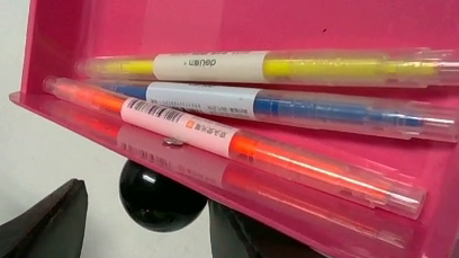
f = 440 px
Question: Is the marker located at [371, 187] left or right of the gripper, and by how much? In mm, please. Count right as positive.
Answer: +51

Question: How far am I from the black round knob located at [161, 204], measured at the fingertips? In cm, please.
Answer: 1.9

